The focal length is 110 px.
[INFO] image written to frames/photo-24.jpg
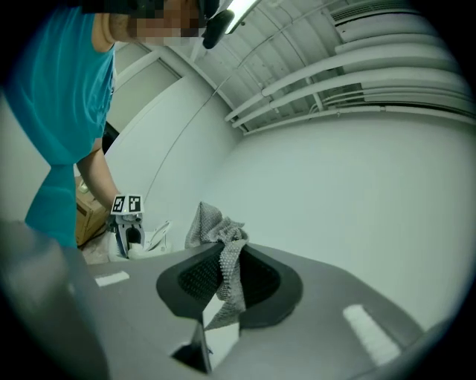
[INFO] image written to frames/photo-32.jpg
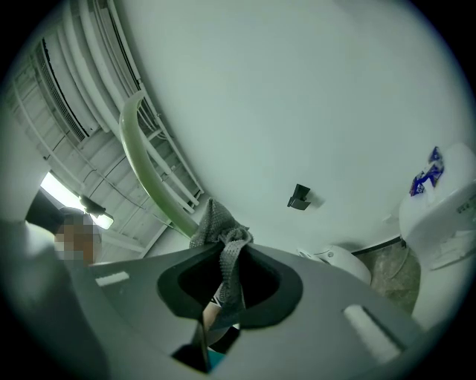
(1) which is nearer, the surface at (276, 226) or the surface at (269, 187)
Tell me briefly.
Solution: The surface at (269, 187), it seems.
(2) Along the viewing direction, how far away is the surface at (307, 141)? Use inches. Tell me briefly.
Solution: Close to 19.2 in.
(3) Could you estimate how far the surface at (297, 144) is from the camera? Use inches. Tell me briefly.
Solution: Around 20.9 in.
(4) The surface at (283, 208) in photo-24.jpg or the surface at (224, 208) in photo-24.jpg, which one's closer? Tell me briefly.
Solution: That would be the surface at (283, 208) in photo-24.jpg.
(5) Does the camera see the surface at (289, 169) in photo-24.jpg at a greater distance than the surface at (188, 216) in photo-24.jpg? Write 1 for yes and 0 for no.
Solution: 0
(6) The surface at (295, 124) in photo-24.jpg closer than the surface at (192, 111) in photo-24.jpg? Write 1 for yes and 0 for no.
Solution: 1
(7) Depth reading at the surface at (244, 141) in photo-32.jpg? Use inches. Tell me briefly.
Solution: 29.0 in from the camera.
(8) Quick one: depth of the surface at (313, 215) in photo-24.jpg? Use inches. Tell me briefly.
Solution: It's roughly 21.2 in from the lens.
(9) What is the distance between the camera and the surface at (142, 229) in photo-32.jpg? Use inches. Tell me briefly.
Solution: It's 62.1 in away.
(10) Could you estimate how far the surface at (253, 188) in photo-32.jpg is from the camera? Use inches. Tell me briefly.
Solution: About 43.6 in.
